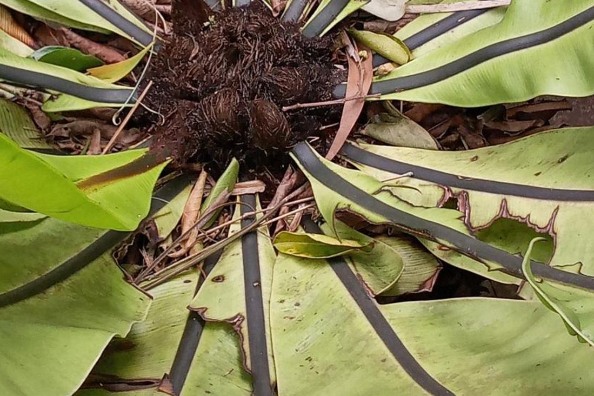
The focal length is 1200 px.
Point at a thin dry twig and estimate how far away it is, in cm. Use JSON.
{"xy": [205, 251], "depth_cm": 84.3}
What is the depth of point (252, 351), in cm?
79.2
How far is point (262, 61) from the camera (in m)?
0.873
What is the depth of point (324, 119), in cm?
89.6
